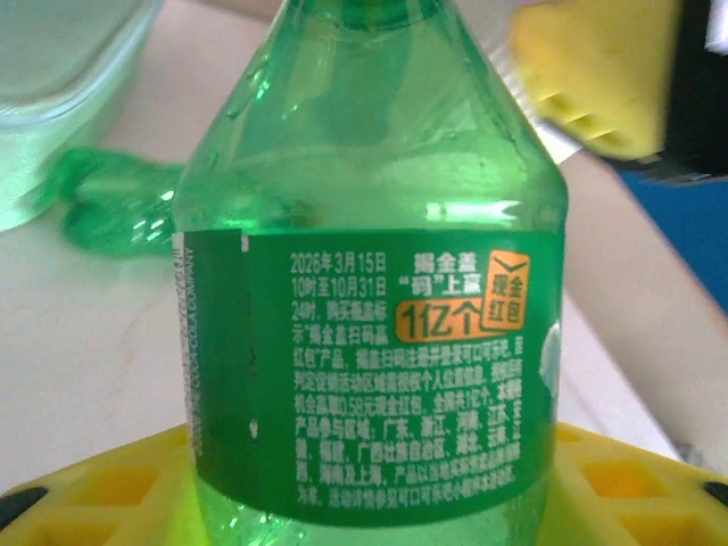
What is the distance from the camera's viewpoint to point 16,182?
21.2 centimetres

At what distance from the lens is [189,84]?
0.386 metres

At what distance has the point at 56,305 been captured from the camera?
0.232 m

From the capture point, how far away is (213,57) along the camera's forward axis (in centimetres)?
42.7

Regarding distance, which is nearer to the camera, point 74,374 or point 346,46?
point 346,46

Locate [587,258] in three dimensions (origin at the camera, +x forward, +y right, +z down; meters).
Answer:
(0.651, 0.326, -0.020)

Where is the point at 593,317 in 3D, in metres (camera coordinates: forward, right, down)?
(0.659, 0.338, 0.068)

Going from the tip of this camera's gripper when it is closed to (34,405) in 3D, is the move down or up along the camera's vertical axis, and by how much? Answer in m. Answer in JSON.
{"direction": "down", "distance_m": 0.027}

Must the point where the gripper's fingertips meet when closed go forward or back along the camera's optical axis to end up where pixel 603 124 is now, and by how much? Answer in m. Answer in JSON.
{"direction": "forward", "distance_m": 0.047}

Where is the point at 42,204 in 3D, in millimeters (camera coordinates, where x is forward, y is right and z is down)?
(243, -177, -37)

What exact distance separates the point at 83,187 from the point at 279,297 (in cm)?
22.5

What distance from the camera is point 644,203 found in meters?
0.595

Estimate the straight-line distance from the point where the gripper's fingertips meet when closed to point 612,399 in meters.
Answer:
0.546

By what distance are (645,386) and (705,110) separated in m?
0.604

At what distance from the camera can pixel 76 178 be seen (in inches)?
8.89

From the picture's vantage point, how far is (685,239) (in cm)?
57.3

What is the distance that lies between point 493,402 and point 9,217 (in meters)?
0.270

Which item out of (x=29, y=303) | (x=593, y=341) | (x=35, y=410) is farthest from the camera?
(x=593, y=341)

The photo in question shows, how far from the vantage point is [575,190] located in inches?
25.50

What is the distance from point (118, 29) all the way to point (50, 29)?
37 millimetres

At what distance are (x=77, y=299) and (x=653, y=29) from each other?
0.922 feet

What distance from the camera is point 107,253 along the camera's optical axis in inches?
9.67

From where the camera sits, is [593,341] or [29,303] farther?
[593,341]

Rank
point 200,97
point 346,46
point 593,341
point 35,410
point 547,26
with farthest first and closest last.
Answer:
1. point 593,341
2. point 200,97
3. point 35,410
4. point 547,26
5. point 346,46

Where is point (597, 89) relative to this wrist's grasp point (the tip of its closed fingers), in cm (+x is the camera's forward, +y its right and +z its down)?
(4.4, 7.1, -9.2)

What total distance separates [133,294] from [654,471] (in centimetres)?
26.4

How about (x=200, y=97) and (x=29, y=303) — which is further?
(x=200, y=97)
